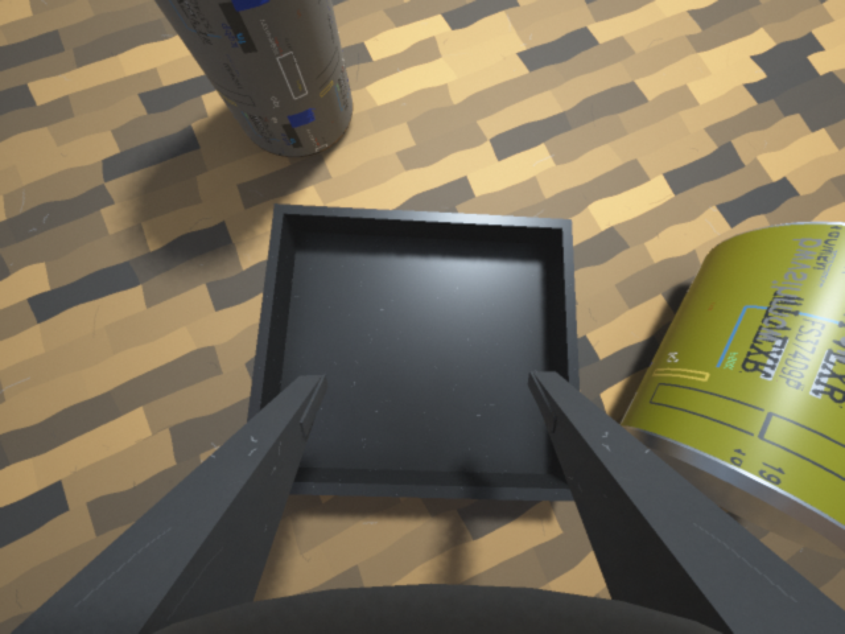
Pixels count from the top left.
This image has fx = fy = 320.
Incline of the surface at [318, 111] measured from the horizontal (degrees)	90
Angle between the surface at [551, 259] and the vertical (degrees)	3
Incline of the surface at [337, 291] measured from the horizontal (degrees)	0
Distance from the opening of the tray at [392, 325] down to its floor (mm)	20
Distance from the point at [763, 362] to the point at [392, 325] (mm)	146
